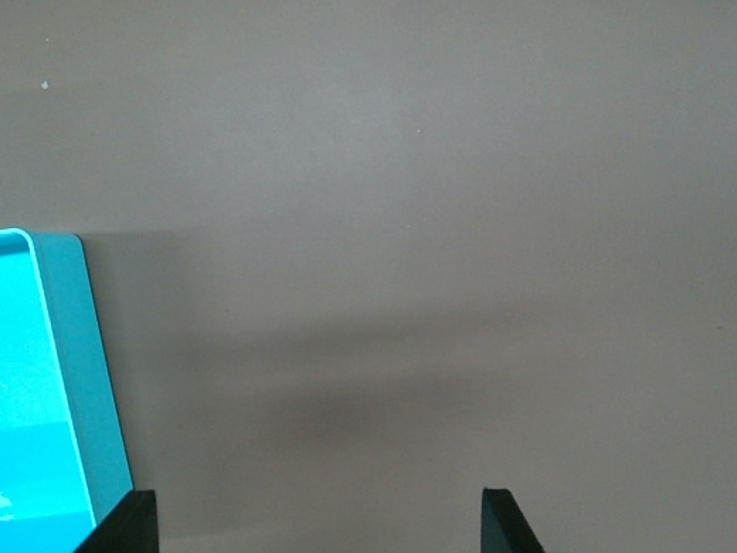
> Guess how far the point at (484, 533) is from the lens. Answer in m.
0.145
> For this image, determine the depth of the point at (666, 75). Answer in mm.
544
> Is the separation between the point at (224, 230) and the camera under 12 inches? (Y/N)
N.
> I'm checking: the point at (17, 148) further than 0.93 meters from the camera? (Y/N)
N.
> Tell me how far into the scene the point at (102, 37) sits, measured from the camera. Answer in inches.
20.7
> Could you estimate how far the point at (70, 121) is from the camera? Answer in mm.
535
